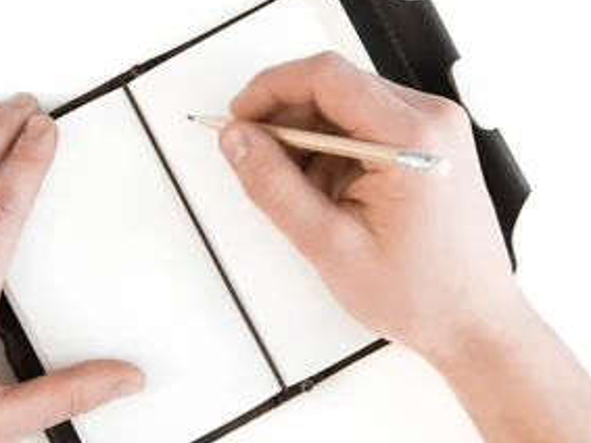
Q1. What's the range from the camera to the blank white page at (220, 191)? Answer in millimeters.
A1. approx. 606 millimeters

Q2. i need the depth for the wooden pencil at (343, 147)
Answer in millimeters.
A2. approx. 534 millimeters

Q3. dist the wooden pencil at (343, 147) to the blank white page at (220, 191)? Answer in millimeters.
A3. approx. 90 millimeters

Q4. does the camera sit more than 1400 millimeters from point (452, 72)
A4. no

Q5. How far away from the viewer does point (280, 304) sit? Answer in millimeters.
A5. approx. 605 millimeters

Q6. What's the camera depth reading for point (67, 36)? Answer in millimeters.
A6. approx. 612 millimeters

